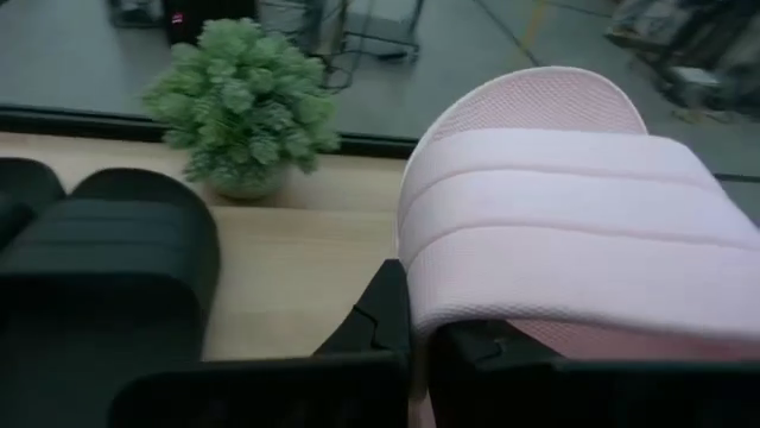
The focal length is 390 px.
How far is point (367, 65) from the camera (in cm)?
250.2
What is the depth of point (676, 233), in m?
0.09
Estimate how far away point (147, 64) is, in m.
1.98
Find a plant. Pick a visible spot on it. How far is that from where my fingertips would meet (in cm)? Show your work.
Where the fingertips would meet: at (418, 285), depth: about 11.0 cm
Plant: at (244, 100), depth: about 26.6 cm
Forward = object depth - fingertip depth = 26.6 - 11.0 = 15.6 cm
Right of the fingertips: about -10.7 cm
Down from the fingertips: about -10.1 cm
Total distance = sqrt(forward^2 + right^2 + down^2) = sqrt(15.6^2 + (-10.7)^2 + (-10.1)^2) = 21.4 cm
